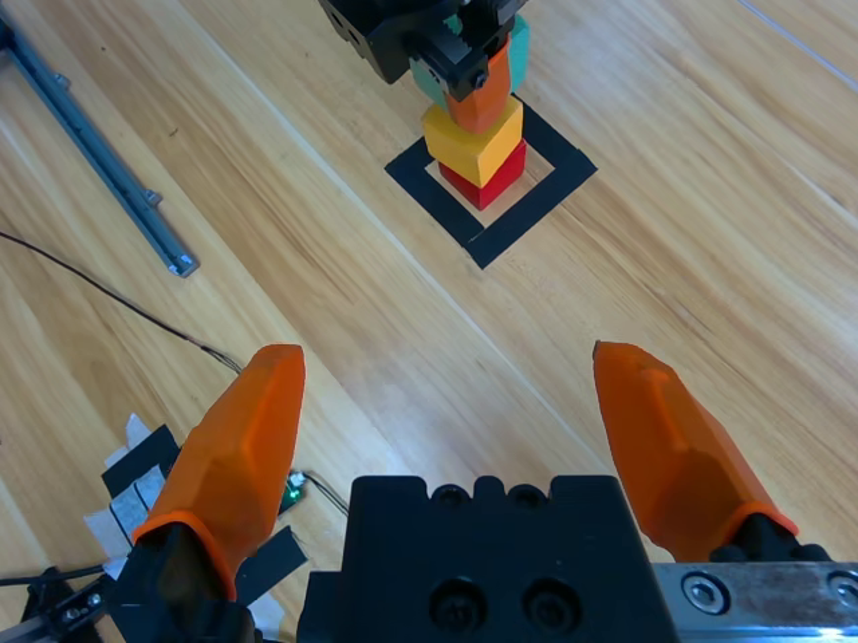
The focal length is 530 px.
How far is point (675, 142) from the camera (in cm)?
34.4
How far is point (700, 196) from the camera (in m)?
0.335
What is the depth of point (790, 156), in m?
0.332
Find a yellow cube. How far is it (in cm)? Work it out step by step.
Location: (475, 157)
Endpoints: (428, 149), (520, 139)
Span in the image = sqrt((520 - 428)^2 + (149 - 139)^2) = 93 px
Physical span ≈ 5.3 cm
Depth = focal length * physical span / span in the image = 530 * 5.3 / 93 = 30.2 cm
